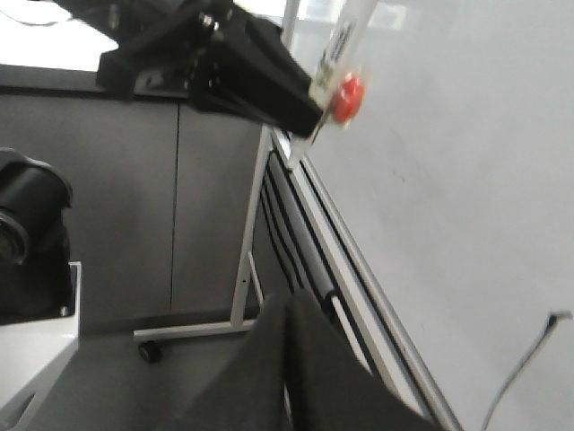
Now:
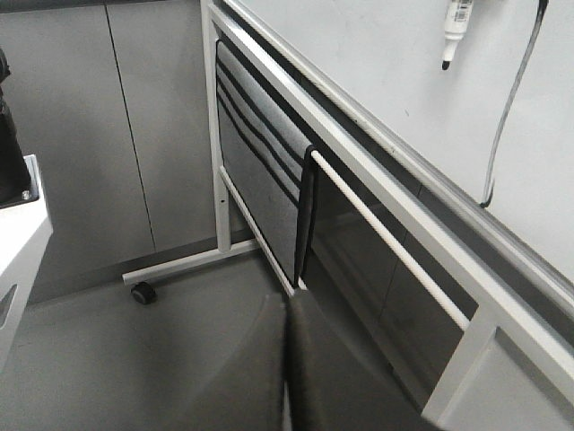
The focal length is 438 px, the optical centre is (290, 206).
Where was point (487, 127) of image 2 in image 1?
[490, 388]
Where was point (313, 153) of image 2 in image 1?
[333, 298]
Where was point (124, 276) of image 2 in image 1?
[135, 332]
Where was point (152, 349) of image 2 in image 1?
[144, 413]
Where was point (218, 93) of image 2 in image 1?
[261, 194]
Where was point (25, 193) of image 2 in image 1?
[63, 309]
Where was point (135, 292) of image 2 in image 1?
[142, 349]
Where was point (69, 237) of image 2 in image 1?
[94, 288]
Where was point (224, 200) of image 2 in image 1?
[245, 281]
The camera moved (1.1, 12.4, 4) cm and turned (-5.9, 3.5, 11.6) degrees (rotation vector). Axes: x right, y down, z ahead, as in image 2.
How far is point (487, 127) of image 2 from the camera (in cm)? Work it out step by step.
Same point in image 1: (490, 388)
Lens distortion: small
With the camera's turn undone = (490, 388) rotated by (5.9, -3.5, -11.6) degrees = (479, 295)
Shift in y = 295 − 127 = 168 px
Pixels from centre = 295 − 206 = 89 px
Depth = (focal length × move down − pixels from centre × move ahead) / shift = (438 × 12.4 − 89 × 4) / 168 = (5431.2 − 356) / 168 = 5075.2 / 168 = 30.2 cm
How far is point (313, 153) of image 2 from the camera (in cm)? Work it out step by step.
Same point in image 1: (333, 298)
Lens distortion: small
With the camera's turn undone = (333, 298) rotated by (5.9, -3.5, -11.6) degrees = (319, 244)
Shift in y = 244 − 153 = 91 px
Pixels from centre = 244 − 206 = 38 px
Depth = (focal length × move down − pixels from centre × move ahead) / shift = (438 × 12.4 − 38 × 4) / 91 = (5431.2 − 152) / 91 = 5279.2 / 91 = 58.0 cm
